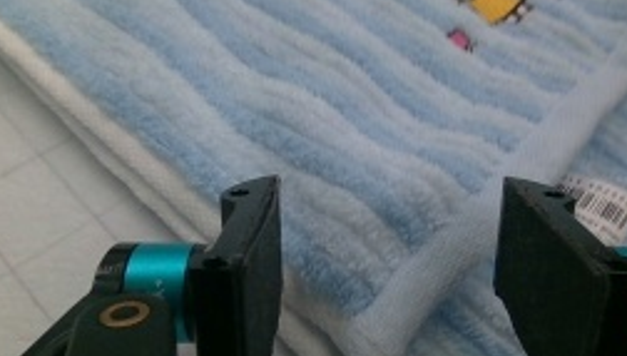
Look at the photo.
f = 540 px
What depth does the camera see the white label located at x=603, y=202 at in inches? Answer in JSON. Answer: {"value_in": 5.6}
Which is the more distant of the spot at x=153, y=148 and the spot at x=207, y=319? Answer in JSON. Answer: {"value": "spot at x=153, y=148"}
Check the photo: how much farther is the spot at x=536, y=75 than the spot at x=366, y=347 in inches? Answer in JSON. Answer: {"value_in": 2.3}
Between the spot at x=157, y=314 and the spot at x=568, y=148, which is nearer the lens? Answer in JSON. Answer: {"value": "spot at x=157, y=314"}
Depth estimate for the spot at x=182, y=270, please. [inches] Answer in JSON. Answer: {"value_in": 2.9}
What is the distance between the spot at x=207, y=319 and the white label located at x=603, y=202, measured point to point in inches? Answer in JSON. Answer: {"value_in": 4.7}
I'd like to know the distance between the spot at x=153, y=148 and the spot at x=568, y=148. [inches] Answer in JSON. Answer: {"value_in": 4.3}
